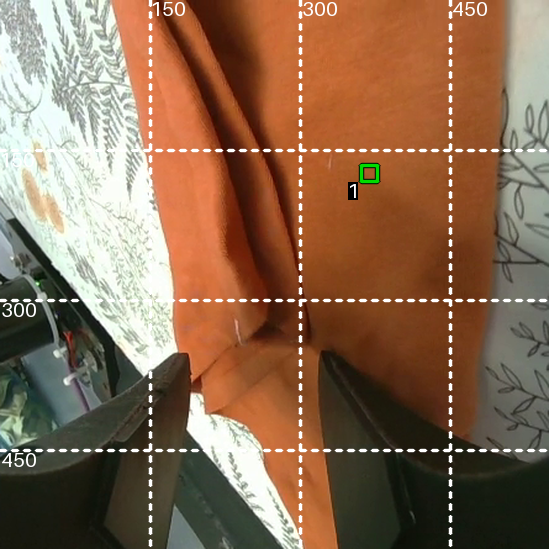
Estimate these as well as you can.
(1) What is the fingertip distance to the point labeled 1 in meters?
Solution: 0.068 m
